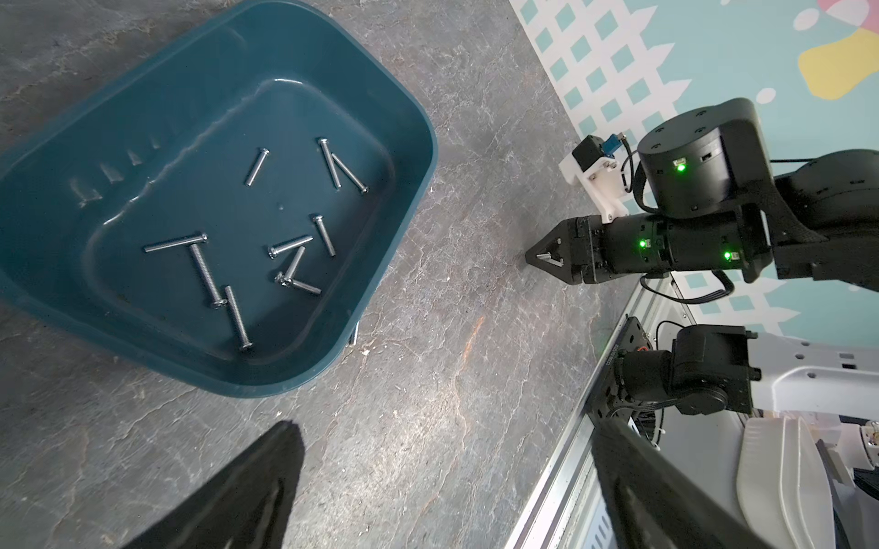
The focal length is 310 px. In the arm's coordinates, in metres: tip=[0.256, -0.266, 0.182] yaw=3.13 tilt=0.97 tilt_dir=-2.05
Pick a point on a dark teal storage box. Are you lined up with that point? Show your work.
Dark teal storage box: at (129, 176)
Where the gripper would land if lowered straight down: (320, 410)
Offset right in the picture ≈ -0.135 m
Offset up in the picture ≈ 0.129 m
Picture right, in the arm's axes = (cos(yaw), sin(yaw)) = (cos(3.13), sin(3.13)) = (-1.000, 0.012)
Picture up, in the arm's axes = (-sin(yaw), cos(yaw)) = (-0.012, -1.000)
Move = offset right · picture right + offset up · picture up = -0.135 · (-1.000, 0.012) + 0.129 · (-0.012, -1.000) = (0.133, -0.131) m
Target = tip + move = (0.256, -0.266) + (0.133, -0.131) = (0.389, -0.397) m
Length of the move = √(0.133² + (-0.131)²) = 0.187 m
Lined up (within 0.02 m)? 0.187 ≥ 0.02, so no
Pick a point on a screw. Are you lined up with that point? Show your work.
Screw: at (230, 294)
Where the gripper would land if lowered straight down: (320, 410)
Offset right in the picture ≈ -0.071 m
Offset up in the picture ≈ 0.071 m
Picture right, in the arm's axes = (cos(yaw), sin(yaw)) = (cos(3.13), sin(3.13)) = (-1.000, 0.012)
Picture up, in the arm's axes = (-sin(yaw), cos(yaw)) = (-0.012, -1.000)
Move = offset right · picture right + offset up · picture up = -0.071 · (-1.000, 0.012) + 0.071 · (-0.012, -1.000) = (0.070, -0.072) m
Target = tip + move = (0.256, -0.266) + (0.070, -0.072) = (0.326, -0.338) m
Length of the move = √(0.070² + (-0.072)²) = 0.100 m
Lined up (within 0.02 m)? 0.100 ≥ 0.02, so no
